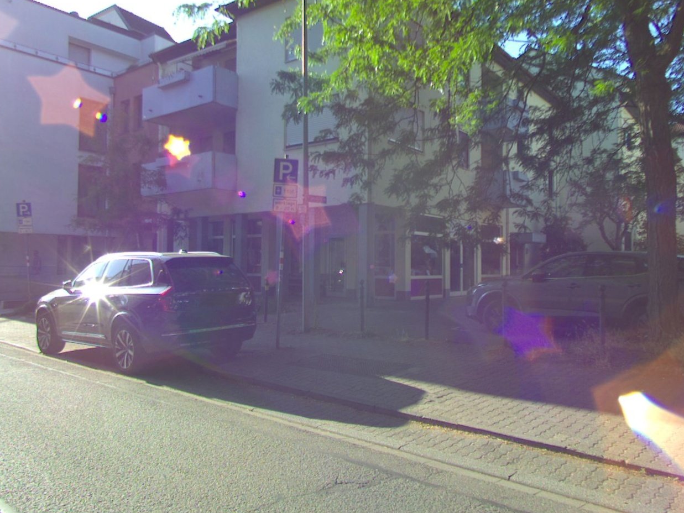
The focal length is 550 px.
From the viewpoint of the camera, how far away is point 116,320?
833cm

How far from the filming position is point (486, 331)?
11.6m

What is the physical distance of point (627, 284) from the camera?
30.8ft

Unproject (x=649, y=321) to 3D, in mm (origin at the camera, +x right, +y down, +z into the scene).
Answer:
(5119, 1049, 9219)

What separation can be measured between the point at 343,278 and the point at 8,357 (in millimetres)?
10612

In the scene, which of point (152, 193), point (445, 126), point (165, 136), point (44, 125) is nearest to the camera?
point (445, 126)

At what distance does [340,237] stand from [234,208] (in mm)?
3754

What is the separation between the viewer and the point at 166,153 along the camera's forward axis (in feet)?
61.7

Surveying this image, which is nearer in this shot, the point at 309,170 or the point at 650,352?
the point at 650,352

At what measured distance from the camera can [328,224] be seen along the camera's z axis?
18.9 metres

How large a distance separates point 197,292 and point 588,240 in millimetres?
25341

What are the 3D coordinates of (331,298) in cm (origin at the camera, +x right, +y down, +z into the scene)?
(-36, 138, 1876)

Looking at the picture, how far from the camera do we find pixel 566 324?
9996 millimetres

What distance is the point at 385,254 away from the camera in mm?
17861

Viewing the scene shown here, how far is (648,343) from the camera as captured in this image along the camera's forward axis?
9.12 meters

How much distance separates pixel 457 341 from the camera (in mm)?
10058

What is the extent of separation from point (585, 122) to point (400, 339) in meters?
8.27

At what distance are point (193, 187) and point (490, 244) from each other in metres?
10.3

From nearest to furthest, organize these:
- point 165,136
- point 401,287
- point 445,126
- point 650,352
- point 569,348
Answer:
1. point 650,352
2. point 569,348
3. point 445,126
4. point 401,287
5. point 165,136

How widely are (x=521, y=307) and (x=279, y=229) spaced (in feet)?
29.6

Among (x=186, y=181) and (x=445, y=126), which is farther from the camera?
(x=186, y=181)

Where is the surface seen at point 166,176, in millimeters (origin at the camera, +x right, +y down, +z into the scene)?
(-6147, -2744, 19314)

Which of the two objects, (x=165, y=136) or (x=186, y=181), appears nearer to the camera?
(x=186, y=181)
